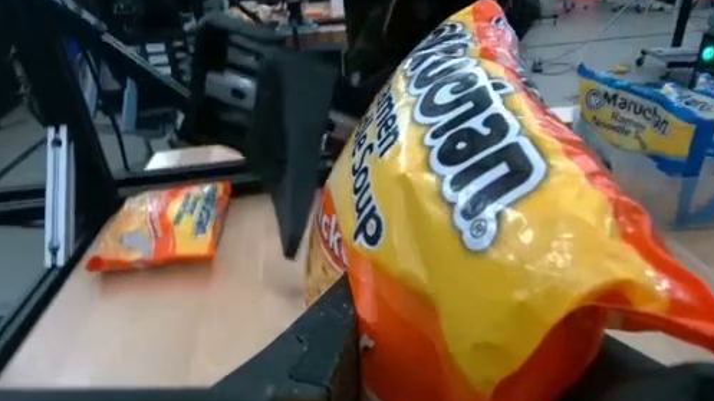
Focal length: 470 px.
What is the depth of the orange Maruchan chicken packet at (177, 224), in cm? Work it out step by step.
True span ≈ 11.3 cm
Opposite edges: (101, 235), (223, 218)
Span in pixels = sqrt((223 - 101)^2 + (235 - 218)^2) = 123 px
Depth = focal length * true span / span in pixels = 470 * 11.3 / 123 = 43.2 cm
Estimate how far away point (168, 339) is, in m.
0.351
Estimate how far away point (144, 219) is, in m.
0.457
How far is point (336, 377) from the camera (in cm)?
6.4
